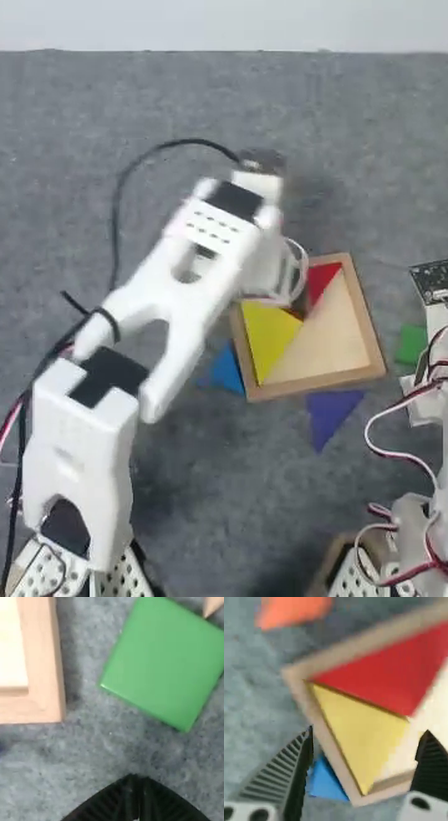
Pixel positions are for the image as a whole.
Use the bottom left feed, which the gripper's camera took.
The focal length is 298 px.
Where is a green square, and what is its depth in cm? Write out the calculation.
Position in the image: (167, 657)
Endpoints: (139, 708), (193, 612)
Size in the image = √((193 − 139)² + (708 − 612)²) = 110 px
Real size ≈ 3.4 cm
Depth = focal length × real size / size in the image = 298 × 3.4 / 110 = 9.2 cm
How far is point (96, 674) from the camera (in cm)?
10.5
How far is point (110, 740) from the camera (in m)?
0.112
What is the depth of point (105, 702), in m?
0.108
